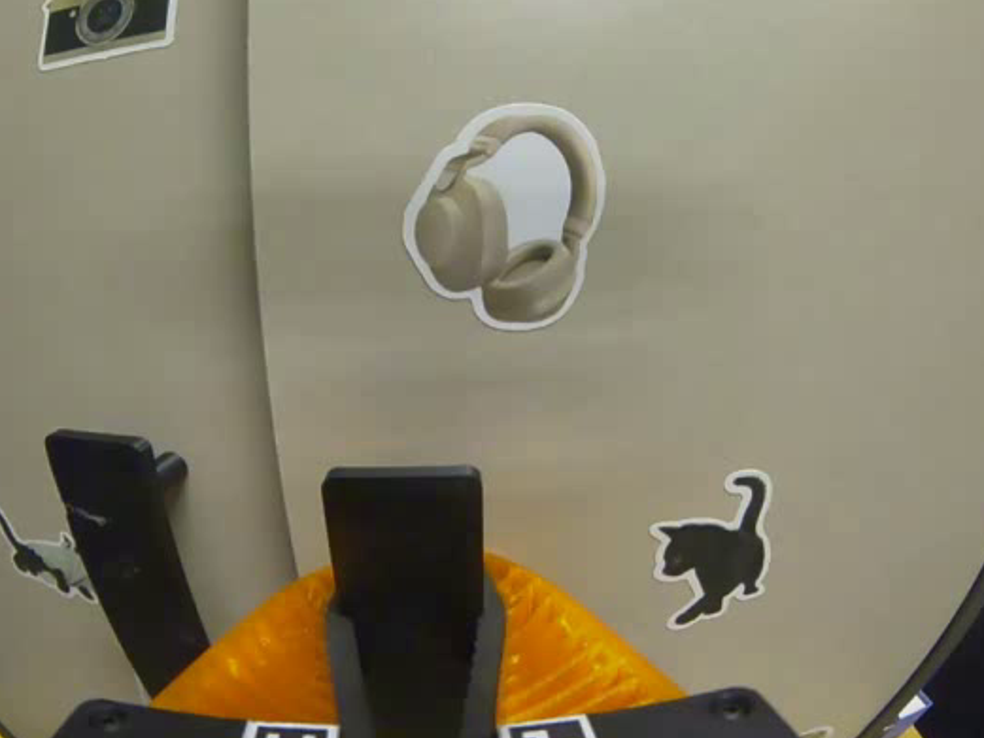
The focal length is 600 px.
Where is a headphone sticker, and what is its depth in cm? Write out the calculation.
Pixel: (520, 282)
Edges: (418, 186), (592, 237)
Size in the image = √((592 − 418)² + (237 − 186)²) = 181 px
Real size ≈ 3.9 cm
Distance from the camera = focal length × real size / size in the image = 600 × 3.9 / 181 = 12.9 cm
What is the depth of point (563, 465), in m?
0.131
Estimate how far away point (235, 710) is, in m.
0.069
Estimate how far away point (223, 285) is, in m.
0.141
